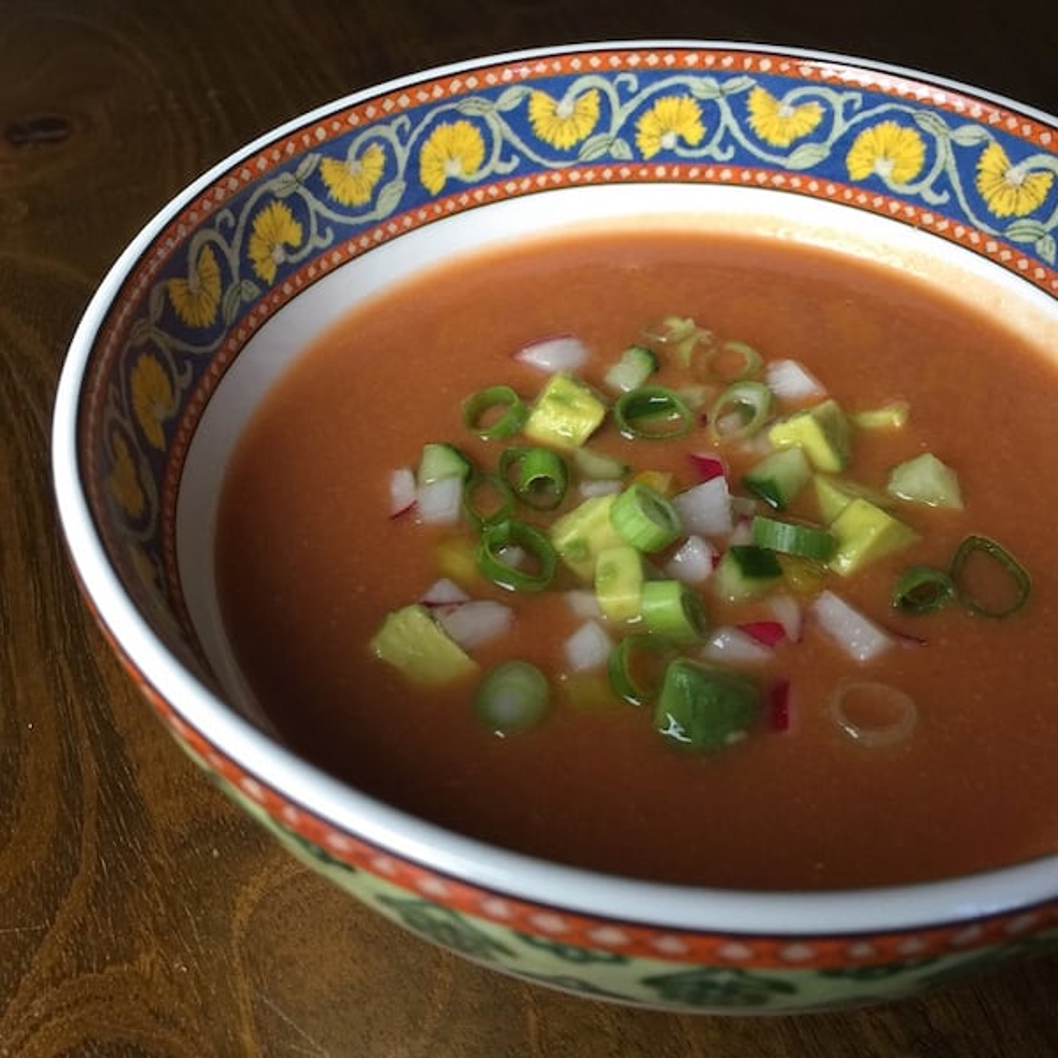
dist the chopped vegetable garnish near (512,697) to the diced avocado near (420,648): 0.017m.
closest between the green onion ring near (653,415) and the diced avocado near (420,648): The diced avocado.
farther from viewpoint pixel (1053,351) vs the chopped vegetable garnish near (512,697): Pixel (1053,351).
